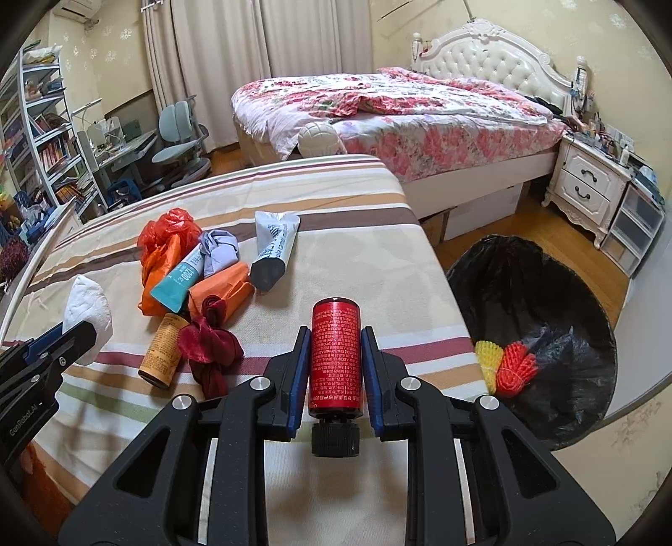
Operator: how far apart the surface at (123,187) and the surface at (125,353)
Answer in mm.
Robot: About 2036 mm.
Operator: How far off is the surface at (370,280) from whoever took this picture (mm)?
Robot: About 190 mm.
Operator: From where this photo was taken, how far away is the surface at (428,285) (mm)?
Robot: About 184 mm.
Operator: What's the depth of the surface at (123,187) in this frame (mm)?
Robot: About 1391 mm.
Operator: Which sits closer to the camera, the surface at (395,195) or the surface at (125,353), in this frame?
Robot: The surface at (125,353).
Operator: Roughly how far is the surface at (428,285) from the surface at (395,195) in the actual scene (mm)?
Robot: About 130 mm.
